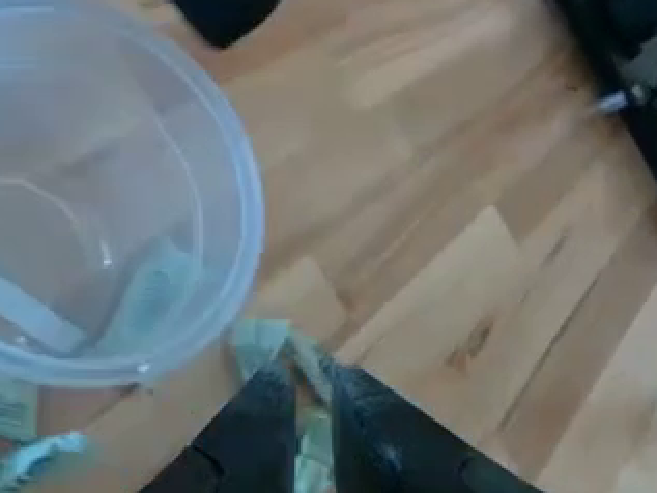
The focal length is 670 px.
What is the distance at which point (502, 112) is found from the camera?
45.8 centimetres

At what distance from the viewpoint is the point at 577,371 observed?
0.432 metres

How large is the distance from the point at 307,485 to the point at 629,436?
0.267 metres

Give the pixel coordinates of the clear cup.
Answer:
(56, 185)

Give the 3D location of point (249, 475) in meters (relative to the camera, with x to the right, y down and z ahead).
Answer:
(-0.008, 0.024, 0.067)

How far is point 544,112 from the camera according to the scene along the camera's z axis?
493mm

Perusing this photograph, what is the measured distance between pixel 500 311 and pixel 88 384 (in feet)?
0.939

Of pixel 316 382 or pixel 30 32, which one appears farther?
pixel 316 382

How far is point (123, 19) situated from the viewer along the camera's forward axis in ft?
0.612

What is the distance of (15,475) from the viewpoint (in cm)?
20.0

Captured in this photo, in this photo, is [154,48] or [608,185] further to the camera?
[608,185]

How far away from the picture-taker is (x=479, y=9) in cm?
47.7

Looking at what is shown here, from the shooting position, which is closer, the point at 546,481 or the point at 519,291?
the point at 546,481

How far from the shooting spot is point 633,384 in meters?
0.469

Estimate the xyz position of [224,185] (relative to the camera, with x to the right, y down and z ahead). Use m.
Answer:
(-0.031, -0.018, 0.199)

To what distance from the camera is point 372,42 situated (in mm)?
394

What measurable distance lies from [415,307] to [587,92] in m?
0.283

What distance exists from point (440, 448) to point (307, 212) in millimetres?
254
